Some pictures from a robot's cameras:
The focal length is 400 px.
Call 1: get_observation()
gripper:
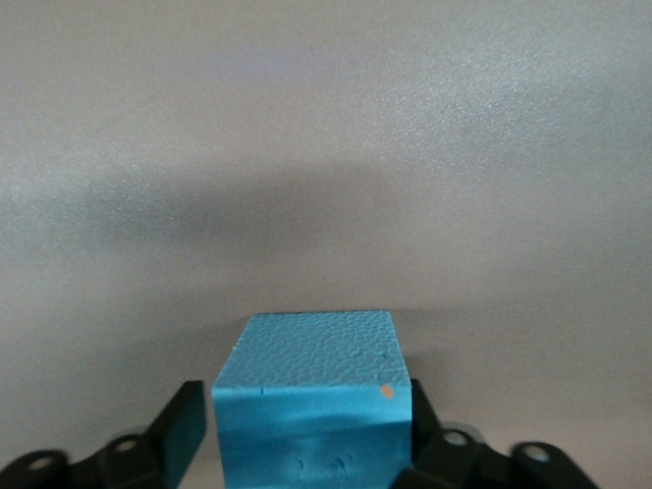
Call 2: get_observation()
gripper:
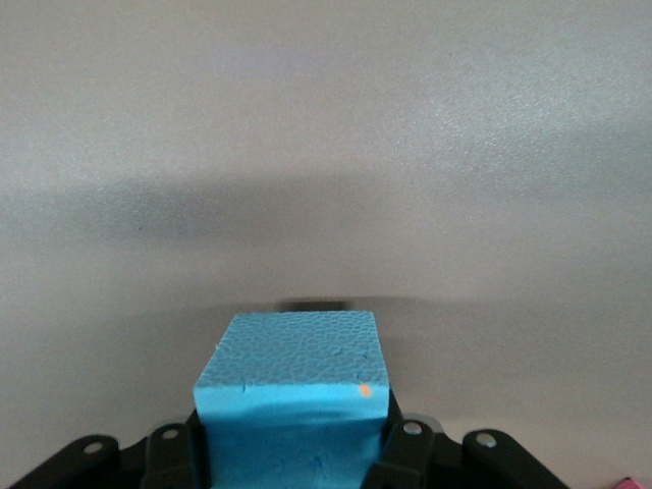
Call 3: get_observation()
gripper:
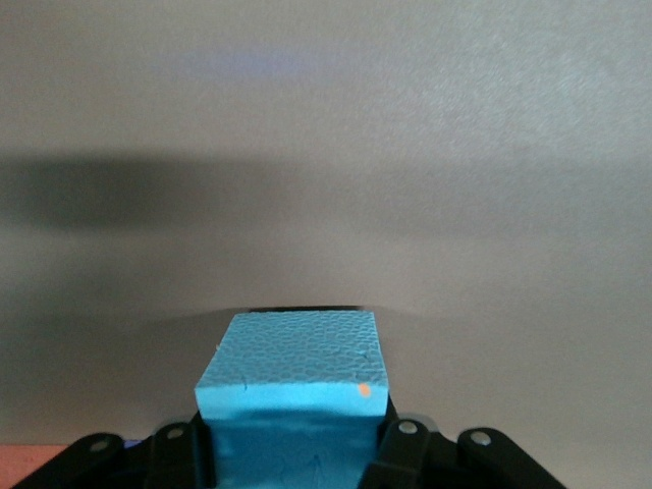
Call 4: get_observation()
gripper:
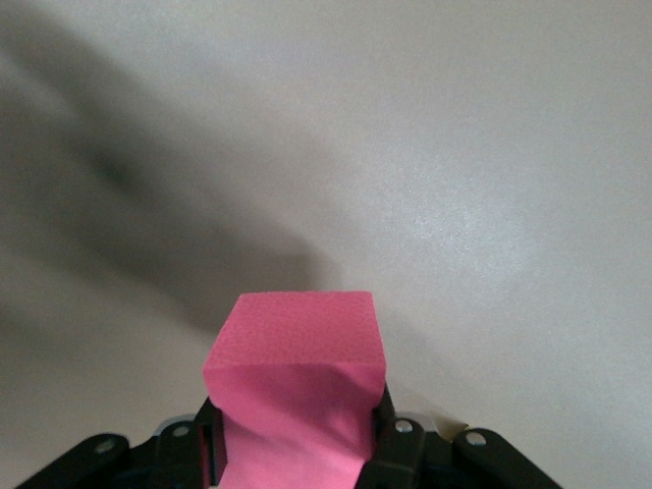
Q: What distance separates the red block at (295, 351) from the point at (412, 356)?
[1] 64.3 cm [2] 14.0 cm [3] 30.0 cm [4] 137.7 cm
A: [2] 14.0 cm
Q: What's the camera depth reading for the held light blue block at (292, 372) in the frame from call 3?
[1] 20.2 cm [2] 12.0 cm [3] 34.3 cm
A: [2] 12.0 cm
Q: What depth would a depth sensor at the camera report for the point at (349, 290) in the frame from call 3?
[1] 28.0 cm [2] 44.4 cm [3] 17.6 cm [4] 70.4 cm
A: [3] 17.6 cm
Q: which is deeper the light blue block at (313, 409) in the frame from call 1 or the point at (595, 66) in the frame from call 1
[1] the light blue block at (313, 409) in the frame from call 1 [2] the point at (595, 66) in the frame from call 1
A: [2] the point at (595, 66) in the frame from call 1
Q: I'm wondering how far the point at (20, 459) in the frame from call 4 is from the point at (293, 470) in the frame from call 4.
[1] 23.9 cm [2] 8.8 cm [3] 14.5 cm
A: [1] 23.9 cm
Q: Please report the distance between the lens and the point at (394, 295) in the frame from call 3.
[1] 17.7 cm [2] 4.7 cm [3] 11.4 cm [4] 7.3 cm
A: [1] 17.7 cm
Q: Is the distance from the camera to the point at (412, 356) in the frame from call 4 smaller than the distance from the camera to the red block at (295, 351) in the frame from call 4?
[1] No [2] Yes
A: [1] No
